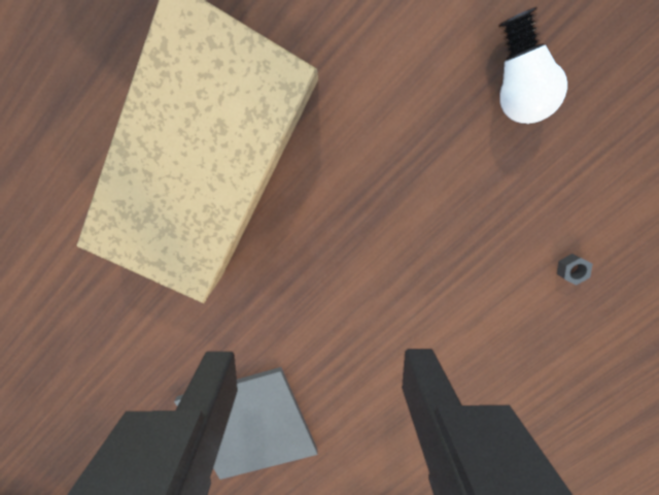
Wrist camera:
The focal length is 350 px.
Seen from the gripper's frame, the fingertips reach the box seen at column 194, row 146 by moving 4.6 centimeters to the left, 8.5 centimeters up and 1.9 centimeters forward.
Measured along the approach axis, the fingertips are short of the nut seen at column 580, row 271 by 4.5 centimeters.
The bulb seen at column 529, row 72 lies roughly 14.0 centimeters from the fingertips.
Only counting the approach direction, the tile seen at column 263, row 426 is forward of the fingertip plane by 4.9 centimeters.
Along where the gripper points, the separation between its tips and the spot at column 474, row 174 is 4.8 centimeters.
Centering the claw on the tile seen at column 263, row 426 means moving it 3.4 centimeters to the left and 7.5 centimeters down.
